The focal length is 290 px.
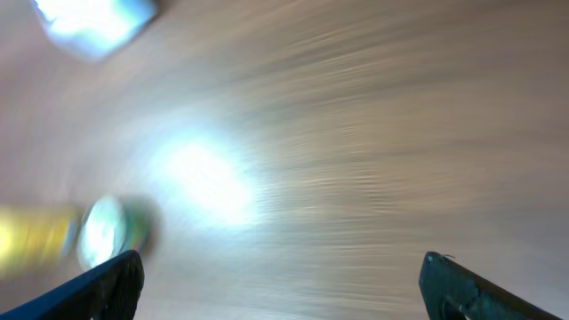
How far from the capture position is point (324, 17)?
280 mm

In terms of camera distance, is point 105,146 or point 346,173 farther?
point 105,146

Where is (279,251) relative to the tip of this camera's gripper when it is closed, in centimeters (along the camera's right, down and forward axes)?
(-0.2, 5.5, 18.5)

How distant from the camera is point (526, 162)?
0.687 feet

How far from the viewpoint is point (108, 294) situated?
0.077 metres

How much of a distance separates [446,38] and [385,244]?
0.587 ft

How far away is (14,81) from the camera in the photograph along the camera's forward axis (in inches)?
19.53

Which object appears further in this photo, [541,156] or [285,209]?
[285,209]

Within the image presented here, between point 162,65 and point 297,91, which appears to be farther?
point 162,65

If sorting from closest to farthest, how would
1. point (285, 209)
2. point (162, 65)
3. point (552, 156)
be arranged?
point (552, 156) < point (285, 209) < point (162, 65)

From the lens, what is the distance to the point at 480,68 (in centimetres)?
22.5

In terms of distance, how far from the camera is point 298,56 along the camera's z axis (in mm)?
288

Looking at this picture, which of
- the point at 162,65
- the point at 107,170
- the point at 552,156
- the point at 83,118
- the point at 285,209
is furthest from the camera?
the point at 83,118

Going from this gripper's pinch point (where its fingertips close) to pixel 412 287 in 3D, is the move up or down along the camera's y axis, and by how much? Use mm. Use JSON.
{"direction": "down", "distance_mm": 70}

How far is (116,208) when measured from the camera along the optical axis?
348mm

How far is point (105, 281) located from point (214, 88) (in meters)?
0.275

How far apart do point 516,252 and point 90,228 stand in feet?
1.391

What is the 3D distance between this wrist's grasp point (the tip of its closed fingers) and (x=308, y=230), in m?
0.180

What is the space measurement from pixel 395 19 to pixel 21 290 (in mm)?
625

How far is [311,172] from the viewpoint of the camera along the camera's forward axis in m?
0.273

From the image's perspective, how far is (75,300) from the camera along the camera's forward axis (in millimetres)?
65

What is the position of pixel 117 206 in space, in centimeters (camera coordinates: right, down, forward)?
(-20.2, 5.9, 35.3)

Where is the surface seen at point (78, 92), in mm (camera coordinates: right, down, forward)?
(-301, -99, 423)

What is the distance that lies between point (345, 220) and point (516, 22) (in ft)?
0.673

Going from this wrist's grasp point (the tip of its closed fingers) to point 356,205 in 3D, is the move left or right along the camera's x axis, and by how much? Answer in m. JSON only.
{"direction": "right", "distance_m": 0.066}

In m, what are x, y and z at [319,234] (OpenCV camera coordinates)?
(0.035, 0.069, 0.266)

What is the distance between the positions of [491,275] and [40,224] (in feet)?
1.657
